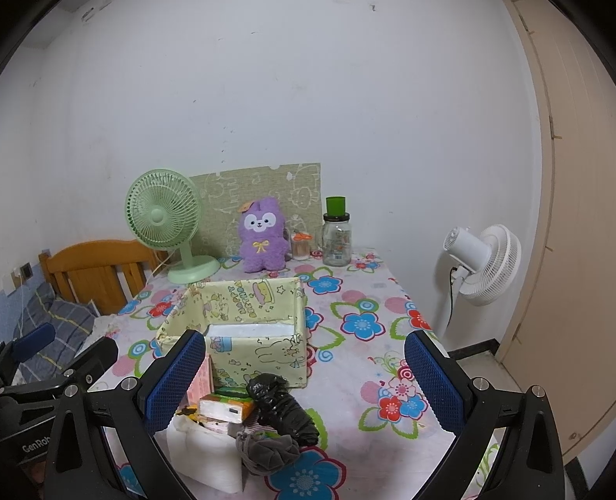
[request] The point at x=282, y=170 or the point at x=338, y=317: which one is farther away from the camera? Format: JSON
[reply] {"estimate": "point at x=282, y=170"}
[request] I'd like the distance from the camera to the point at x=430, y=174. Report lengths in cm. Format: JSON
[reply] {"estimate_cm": 72.8}
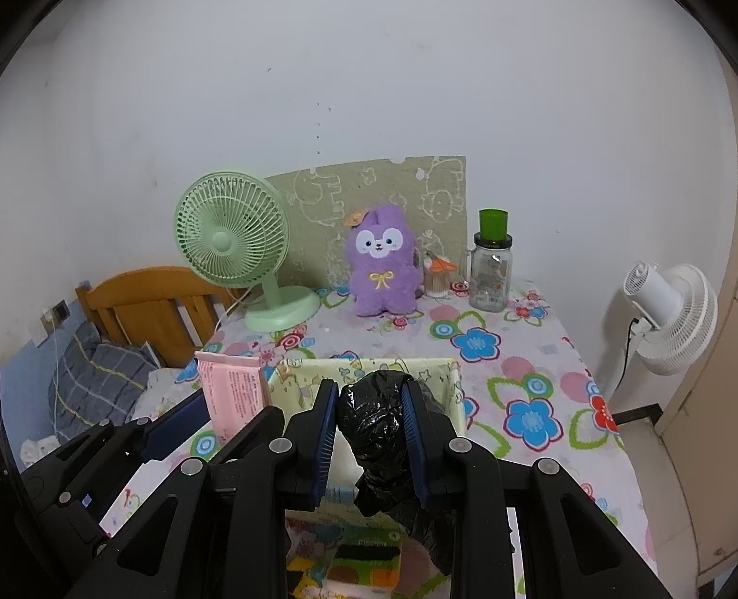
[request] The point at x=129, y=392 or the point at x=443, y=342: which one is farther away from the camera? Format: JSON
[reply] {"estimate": "point at x=129, y=392"}
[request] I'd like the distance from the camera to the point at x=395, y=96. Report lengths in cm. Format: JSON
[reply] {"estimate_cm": 49.0}
